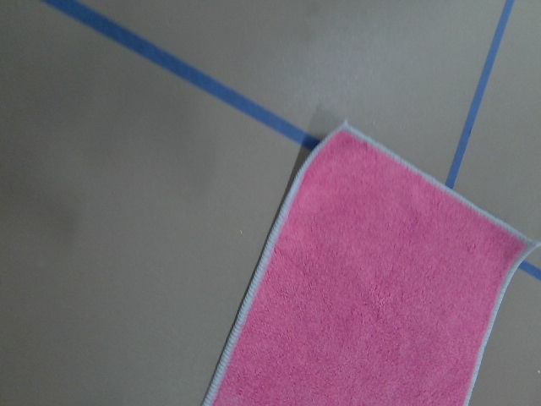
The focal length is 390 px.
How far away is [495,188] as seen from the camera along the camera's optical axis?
1.173ft

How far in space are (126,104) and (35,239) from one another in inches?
3.48

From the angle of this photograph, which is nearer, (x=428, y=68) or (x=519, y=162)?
(x=428, y=68)

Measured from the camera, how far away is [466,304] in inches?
13.55

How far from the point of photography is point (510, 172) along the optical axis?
1.198 feet

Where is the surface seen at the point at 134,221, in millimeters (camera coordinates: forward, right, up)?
(229, -79, -10)

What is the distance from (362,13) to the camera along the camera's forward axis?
288mm

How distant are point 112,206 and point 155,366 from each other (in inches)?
3.94

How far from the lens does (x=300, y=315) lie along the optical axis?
27.4cm

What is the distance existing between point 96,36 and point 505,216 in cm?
36.2

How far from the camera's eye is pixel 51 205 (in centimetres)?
21.1

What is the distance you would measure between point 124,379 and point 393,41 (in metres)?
0.300

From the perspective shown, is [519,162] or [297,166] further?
[519,162]

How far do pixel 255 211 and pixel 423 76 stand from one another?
0.587 feet

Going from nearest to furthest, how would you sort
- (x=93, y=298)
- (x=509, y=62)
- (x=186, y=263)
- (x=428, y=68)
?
(x=93, y=298) < (x=186, y=263) < (x=428, y=68) < (x=509, y=62)

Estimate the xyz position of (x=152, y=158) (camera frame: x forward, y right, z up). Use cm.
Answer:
(23.2, -7.0, 2.7)

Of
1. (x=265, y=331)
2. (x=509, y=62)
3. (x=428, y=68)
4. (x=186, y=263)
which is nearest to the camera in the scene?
(x=186, y=263)

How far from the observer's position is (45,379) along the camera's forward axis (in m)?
0.213

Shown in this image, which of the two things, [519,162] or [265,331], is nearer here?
[265,331]

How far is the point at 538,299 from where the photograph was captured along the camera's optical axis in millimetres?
393

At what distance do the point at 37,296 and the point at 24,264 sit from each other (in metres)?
0.019

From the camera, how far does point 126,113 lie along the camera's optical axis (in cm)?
22.5

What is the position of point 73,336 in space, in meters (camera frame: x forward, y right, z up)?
(0.218, -0.110, -0.073)
